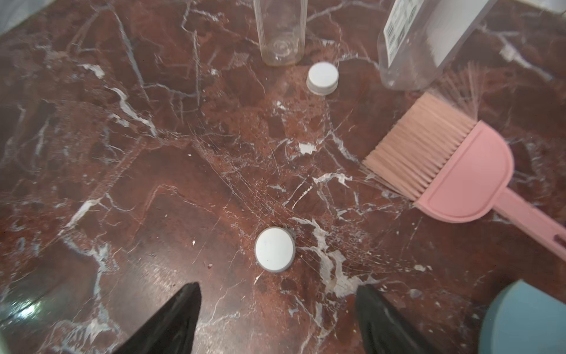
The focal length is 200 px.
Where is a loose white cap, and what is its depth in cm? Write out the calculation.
Position in the image: (274, 249)
Endpoints: (254, 249), (295, 249)
Span in pixels = 295 - 254 = 41 px
Actual span ≈ 4.0 cm
Distance = focal length · actual span / span in pixels = 200 · 4.0 / 41 = 19.5 cm
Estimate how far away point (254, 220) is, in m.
0.213
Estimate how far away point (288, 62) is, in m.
0.273
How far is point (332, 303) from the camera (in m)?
0.184
